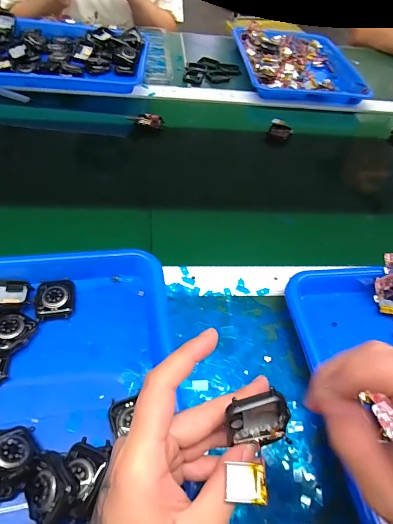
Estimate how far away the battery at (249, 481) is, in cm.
19.1
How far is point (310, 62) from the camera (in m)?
0.767
